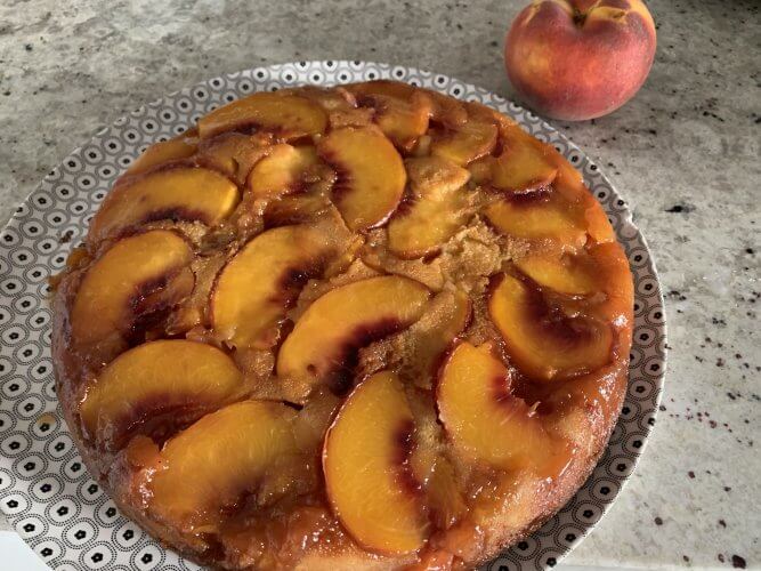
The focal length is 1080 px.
For my lab report, what is the width of the peach slice at (375, 467)?
about 29 mm

What's the depth to the peach slice at (375, 467)?
about 374 mm

